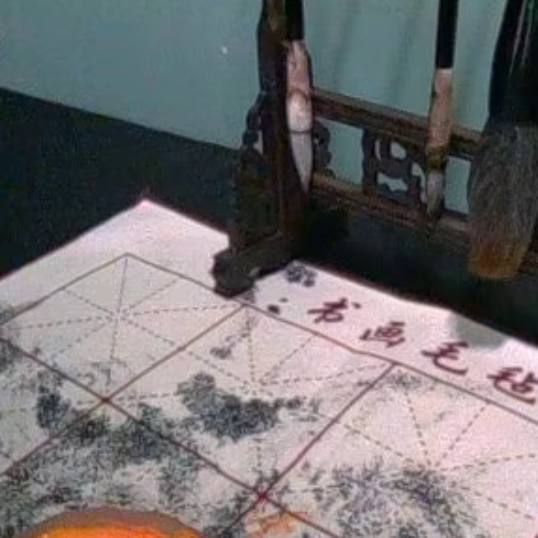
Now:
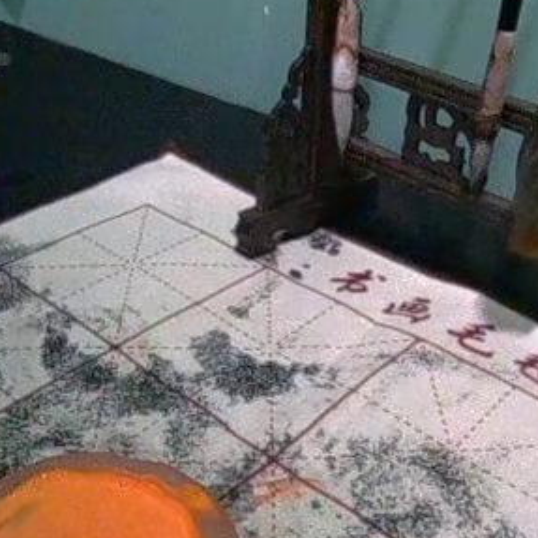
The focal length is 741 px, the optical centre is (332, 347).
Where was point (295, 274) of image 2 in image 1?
[273, 309]
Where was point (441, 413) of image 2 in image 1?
[420, 435]
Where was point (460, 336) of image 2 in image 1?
[434, 356]
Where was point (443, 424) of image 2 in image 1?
[422, 446]
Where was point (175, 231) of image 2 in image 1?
[155, 278]
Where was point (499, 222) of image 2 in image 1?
[459, 244]
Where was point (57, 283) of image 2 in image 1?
[46, 342]
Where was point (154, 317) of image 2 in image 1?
[141, 366]
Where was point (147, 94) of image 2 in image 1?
[119, 141]
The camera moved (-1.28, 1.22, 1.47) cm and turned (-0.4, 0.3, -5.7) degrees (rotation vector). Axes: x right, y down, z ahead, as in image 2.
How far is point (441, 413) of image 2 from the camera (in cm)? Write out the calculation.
Same point in image 1: (420, 435)
Lens distortion: small
With the camera's turn undone = (420, 435) rotated by (0.4, -0.3, 5.7) degrees = (407, 438)
Disparity in x = 407 - 441 = -34 px
Pixels from centre = 407 - 332 = 75 px
Depth = (focal length · move right - pixels from centre · move ahead) / disparity = (741 · (-1.28) - 75 · 1.47) / (-34) = (-948.48 - 110.25) / (-34) = -1058.73 / (-34) = 31.1 cm
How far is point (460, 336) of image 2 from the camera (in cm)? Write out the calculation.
Same point in image 1: (434, 356)
Lens distortion: small
With the camera's turn undone = (434, 356) rotated by (0.4, -0.3, 5.7) degrees = (429, 361)
Disparity in x = 429 - 460 = -31 px
Pixels from centre = 429 - 332 = 97 px
Depth = (focal length · move right - pixels from centre · move ahead) / disparity = (741 · (-1.28) - 97 · 1.47) / (-31) = (-948.48 - 142.59) / (-31) = -1091.07 / (-31) = 35.2 cm
